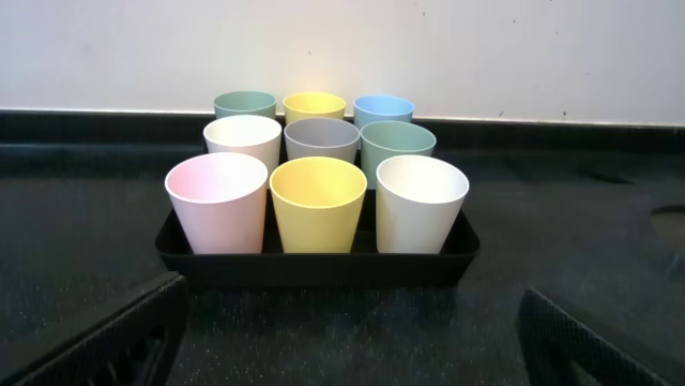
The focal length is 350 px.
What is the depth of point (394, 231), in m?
0.279
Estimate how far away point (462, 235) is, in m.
0.311
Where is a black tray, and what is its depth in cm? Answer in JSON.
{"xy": [272, 268], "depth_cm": 27.1}
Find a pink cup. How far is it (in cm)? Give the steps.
Location: (215, 183)
Edge pixels: (216, 153), (216, 253)
Span in pixels = 253 - 153 = 100 px
Actual span ~ 8.3 cm
Depth = focal length * actual span / span in pixels = 350 * 8.3 / 100 = 29.1 cm
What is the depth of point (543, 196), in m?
0.436
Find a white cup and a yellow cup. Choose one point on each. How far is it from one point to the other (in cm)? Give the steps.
White cup: at (422, 188), depth ~ 31.0 cm
Yellow cup: at (317, 183), depth ~ 30.1 cm
Offset in the image plane ~ 9.3 cm
Depth offset = 31.0 - 30.1 = 0.9 cm
Total distance = sqrt(offset in the image plane**2 + depth offset**2) = sqrt(9.3**2 + 0.9**2) = 9.3 cm
